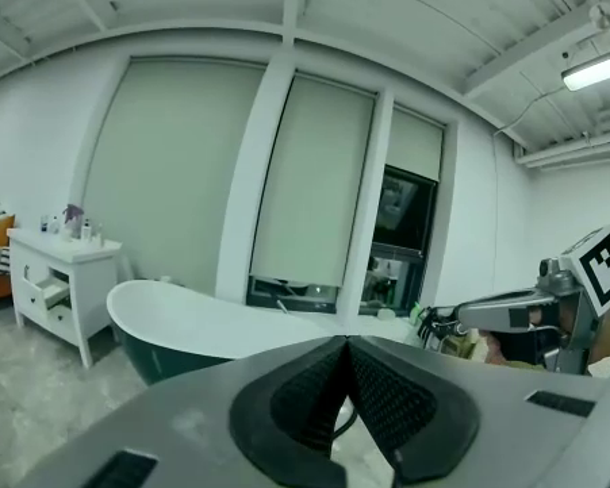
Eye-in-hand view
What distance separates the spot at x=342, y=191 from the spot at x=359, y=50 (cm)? 119
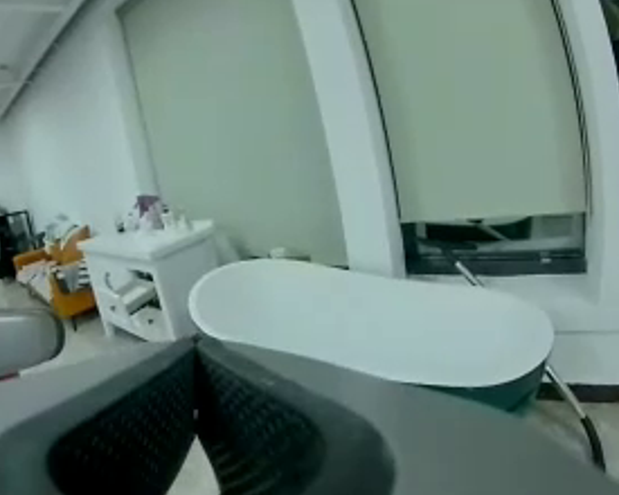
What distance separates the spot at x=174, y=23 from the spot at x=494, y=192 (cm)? 205
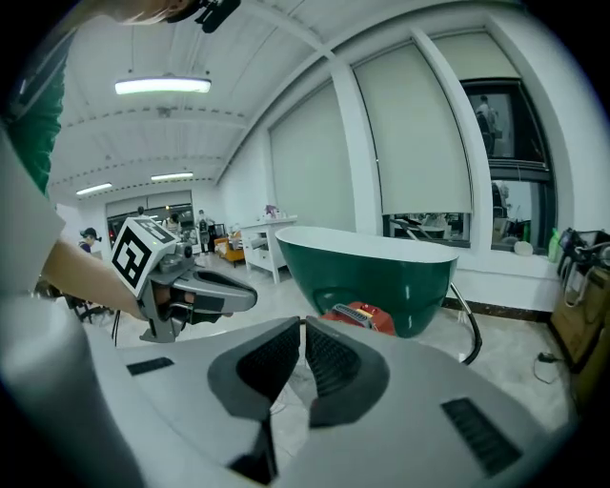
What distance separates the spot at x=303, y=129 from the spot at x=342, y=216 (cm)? 139
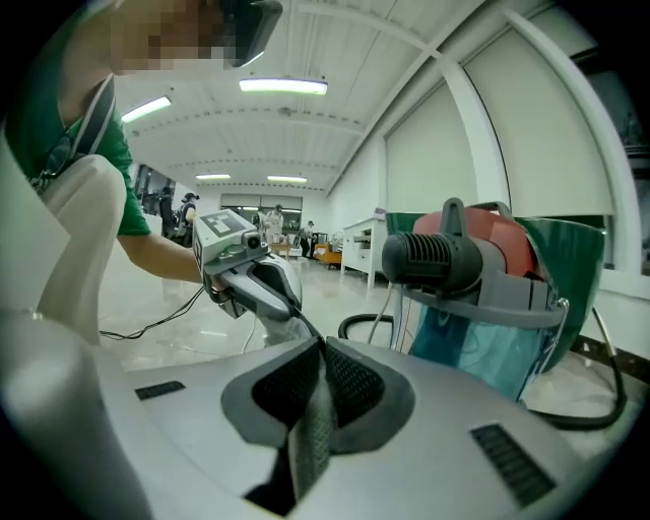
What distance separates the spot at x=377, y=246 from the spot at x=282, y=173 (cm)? 410
